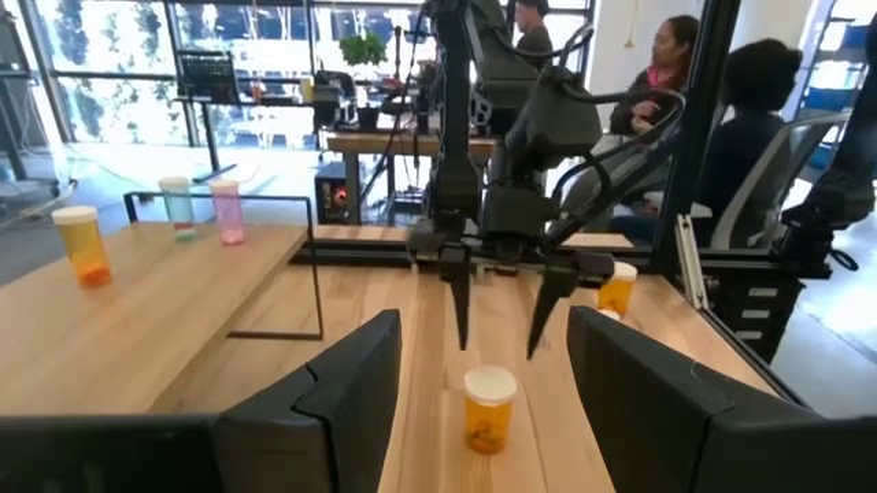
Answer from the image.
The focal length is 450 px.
The bottle located at (488, 407) lies to the gripper's right.
The bottle located at (488, 407) sits 37.5 cm from the camera.
